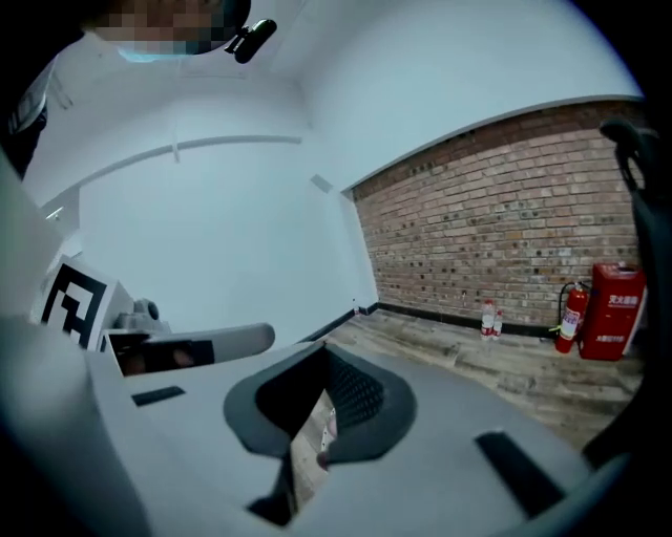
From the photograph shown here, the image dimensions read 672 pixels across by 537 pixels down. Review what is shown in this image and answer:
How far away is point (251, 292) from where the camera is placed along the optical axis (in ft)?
3.886

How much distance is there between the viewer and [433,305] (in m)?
1.241

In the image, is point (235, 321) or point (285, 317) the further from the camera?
point (285, 317)

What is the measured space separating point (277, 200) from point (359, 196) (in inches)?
31.26

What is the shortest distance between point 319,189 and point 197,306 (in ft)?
4.944

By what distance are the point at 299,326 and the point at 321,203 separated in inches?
48.11

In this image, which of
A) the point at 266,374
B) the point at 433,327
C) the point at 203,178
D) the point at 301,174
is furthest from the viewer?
the point at 301,174

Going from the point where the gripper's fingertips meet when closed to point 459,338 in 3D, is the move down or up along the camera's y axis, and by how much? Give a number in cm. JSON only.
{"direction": "down", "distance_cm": 46.4}

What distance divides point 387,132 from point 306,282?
139.2 cm

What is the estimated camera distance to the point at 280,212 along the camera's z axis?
1.311m

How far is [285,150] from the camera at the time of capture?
1.305 meters

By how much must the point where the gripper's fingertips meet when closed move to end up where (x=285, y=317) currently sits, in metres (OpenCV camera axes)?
(-0.383, 0.367, 1.236)

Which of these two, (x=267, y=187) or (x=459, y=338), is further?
(x=267, y=187)

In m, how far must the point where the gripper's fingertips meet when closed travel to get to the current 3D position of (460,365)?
1.179

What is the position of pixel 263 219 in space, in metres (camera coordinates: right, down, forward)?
(-0.548, -0.413, 1.227)

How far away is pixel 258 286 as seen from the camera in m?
1.218

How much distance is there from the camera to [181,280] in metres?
0.886

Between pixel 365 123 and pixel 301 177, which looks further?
pixel 301 177

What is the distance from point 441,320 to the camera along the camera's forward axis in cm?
119.0

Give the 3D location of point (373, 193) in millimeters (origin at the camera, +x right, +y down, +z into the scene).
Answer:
(406, -708, 1367)

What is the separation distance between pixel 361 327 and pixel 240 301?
3.755 ft

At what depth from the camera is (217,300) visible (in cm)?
103.9

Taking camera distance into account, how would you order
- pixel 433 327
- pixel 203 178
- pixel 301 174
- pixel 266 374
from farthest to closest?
1. pixel 301 174
2. pixel 433 327
3. pixel 203 178
4. pixel 266 374

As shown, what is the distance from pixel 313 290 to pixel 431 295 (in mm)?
1063

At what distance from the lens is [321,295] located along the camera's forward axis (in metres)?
1.551

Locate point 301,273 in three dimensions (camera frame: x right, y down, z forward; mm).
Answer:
(-251, 33, 1429)

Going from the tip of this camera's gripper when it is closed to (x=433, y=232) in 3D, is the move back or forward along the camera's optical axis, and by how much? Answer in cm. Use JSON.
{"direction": "forward", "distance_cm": 95.8}
